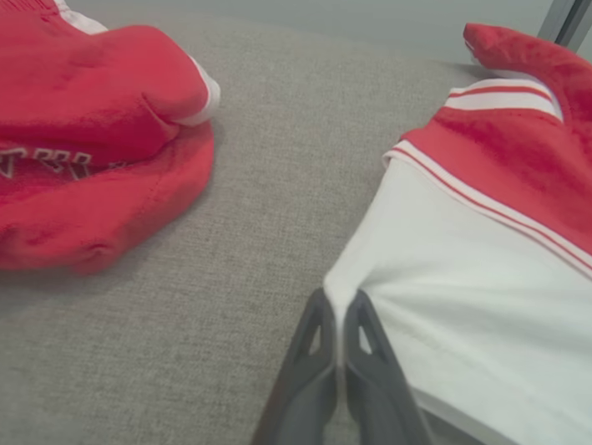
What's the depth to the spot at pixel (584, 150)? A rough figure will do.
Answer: Roughly 8 inches
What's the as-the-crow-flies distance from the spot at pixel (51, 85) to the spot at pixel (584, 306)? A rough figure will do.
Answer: Roughly 8 inches
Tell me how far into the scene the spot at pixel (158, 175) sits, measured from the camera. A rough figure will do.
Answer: Roughly 6 inches
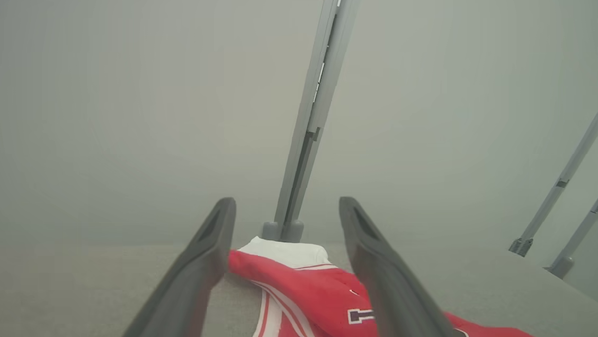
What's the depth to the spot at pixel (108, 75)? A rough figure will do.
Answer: Roughly 18 inches
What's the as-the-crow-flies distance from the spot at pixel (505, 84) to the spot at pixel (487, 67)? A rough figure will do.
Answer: Roughly 4 inches
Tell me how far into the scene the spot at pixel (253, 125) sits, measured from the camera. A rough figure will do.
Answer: Roughly 22 inches
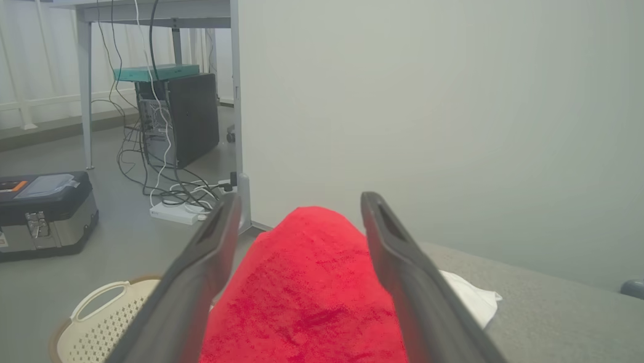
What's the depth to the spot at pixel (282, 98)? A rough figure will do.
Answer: Roughly 30 inches
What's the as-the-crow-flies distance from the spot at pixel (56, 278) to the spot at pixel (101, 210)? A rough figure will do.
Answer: Roughly 15 inches
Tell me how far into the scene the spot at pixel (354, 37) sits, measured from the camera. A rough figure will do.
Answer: Roughly 25 inches
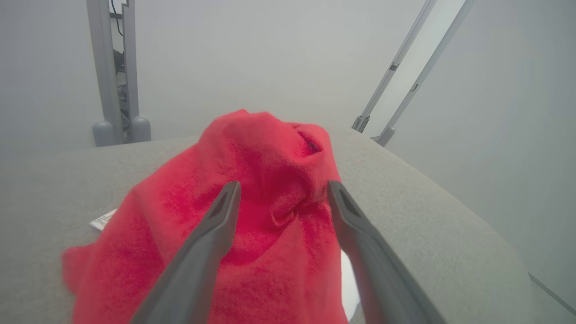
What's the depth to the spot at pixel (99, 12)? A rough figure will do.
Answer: Roughly 14 inches
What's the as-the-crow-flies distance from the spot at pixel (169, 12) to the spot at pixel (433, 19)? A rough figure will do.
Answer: Roughly 38 inches
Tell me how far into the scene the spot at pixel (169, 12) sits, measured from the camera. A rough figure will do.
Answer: Roughly 16 inches
